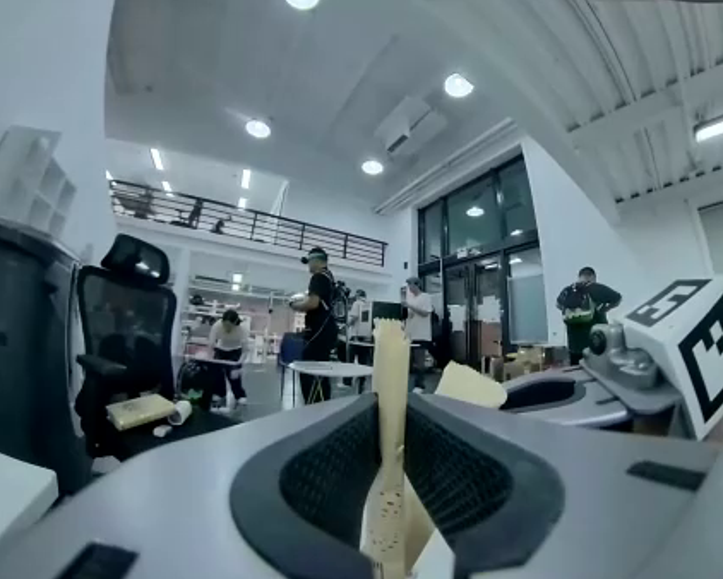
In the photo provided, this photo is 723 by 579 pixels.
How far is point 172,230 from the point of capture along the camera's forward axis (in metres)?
4.744

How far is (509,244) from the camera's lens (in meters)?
4.308

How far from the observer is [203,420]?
3.113 feet

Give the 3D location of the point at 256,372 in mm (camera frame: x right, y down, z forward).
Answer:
(-1842, 1464, 4329)

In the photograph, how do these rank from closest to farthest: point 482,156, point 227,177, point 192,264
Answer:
point 482,156 < point 192,264 < point 227,177

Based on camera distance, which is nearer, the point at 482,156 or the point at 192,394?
the point at 192,394

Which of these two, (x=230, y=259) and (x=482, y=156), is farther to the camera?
(x=230, y=259)

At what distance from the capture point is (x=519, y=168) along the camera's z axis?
4212 millimetres

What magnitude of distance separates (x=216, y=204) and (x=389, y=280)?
4.705m

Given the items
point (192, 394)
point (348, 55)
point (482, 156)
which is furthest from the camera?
point (482, 156)

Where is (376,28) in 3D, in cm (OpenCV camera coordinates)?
(15.9, -419.1, 298.9)

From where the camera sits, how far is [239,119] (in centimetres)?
481.3

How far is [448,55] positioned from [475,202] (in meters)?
4.648

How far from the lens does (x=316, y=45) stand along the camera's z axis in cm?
335.1

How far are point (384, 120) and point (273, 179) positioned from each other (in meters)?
3.440

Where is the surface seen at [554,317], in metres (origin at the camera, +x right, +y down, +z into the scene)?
(2.794, 0.459, 3.207)

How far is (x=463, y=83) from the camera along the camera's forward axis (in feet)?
10.879

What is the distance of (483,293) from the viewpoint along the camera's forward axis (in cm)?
480.6

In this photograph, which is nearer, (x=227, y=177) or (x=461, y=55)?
(x=461, y=55)

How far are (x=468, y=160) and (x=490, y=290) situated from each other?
2828mm

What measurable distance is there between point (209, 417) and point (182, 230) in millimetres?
5255

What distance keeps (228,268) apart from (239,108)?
3548 millimetres

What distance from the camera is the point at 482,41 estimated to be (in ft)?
3.191
